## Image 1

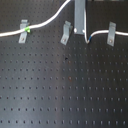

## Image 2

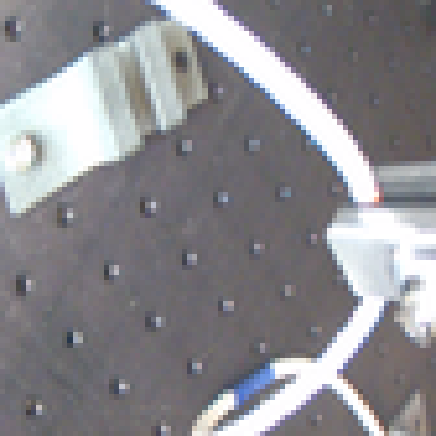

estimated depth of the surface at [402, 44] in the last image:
0.30 m.
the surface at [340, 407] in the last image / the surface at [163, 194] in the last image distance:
0.13 m.
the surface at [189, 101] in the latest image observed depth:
0.22 m.
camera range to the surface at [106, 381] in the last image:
0.21 m.
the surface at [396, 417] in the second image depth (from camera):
0.31 m.
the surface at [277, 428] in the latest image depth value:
0.26 m.
